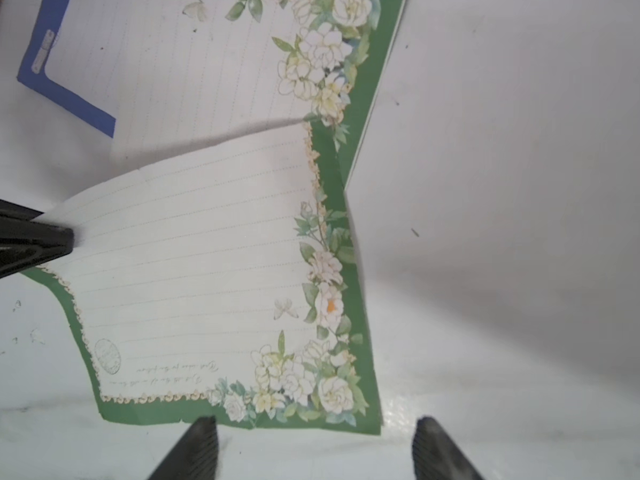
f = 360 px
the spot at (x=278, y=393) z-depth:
0.167 metres
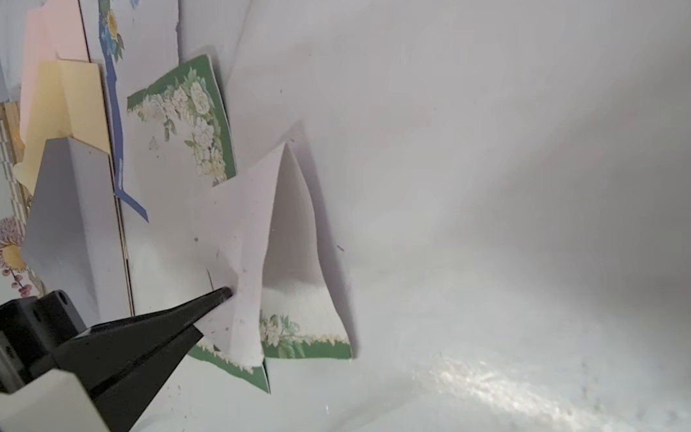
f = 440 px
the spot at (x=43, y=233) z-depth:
0.442 metres
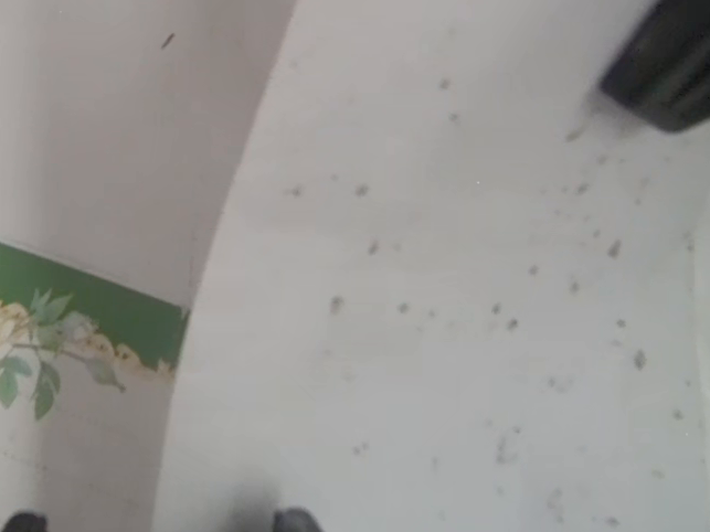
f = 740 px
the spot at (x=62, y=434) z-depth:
0.125 metres
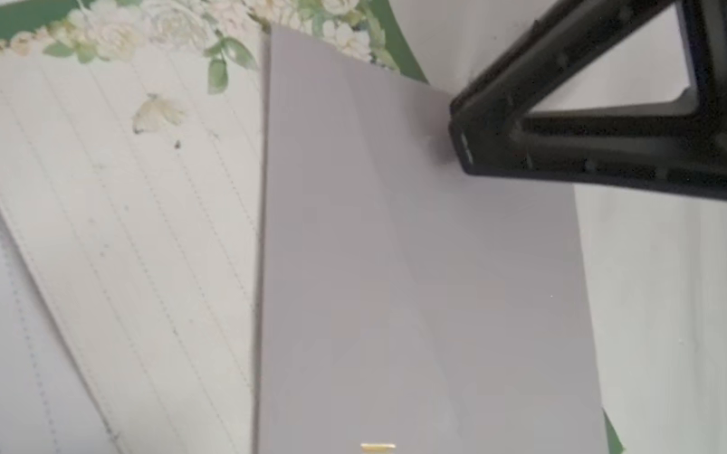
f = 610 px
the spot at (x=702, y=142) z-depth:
0.147 metres
